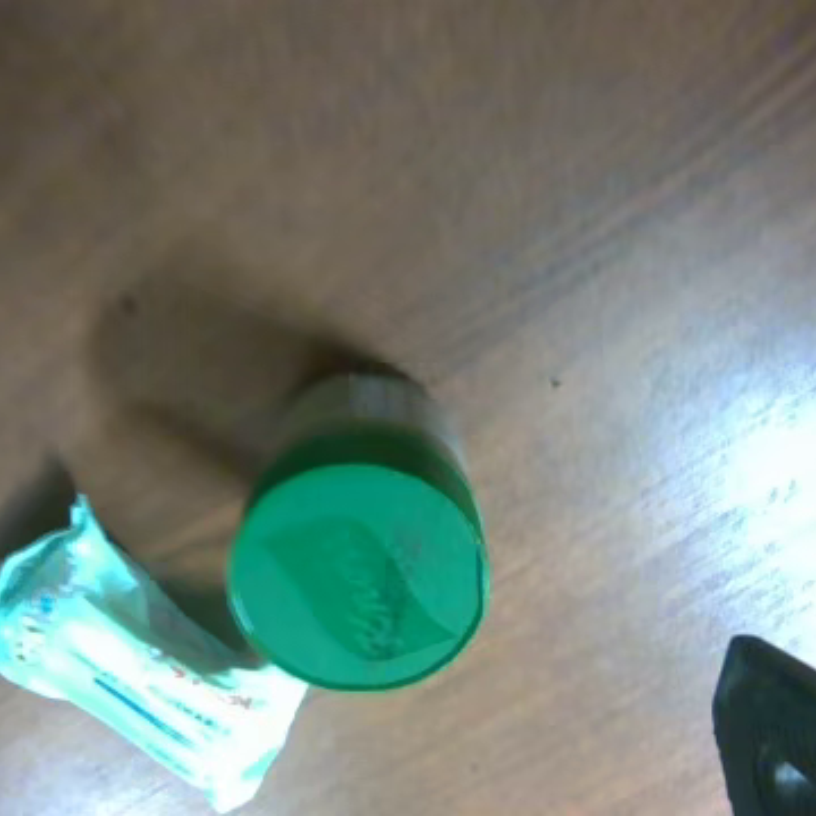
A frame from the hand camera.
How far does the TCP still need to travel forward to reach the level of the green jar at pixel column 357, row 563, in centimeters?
7.7

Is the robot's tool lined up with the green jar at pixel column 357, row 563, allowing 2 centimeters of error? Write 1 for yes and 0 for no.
0

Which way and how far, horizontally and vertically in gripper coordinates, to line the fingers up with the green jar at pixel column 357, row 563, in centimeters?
0.3 to the right, 3.9 down

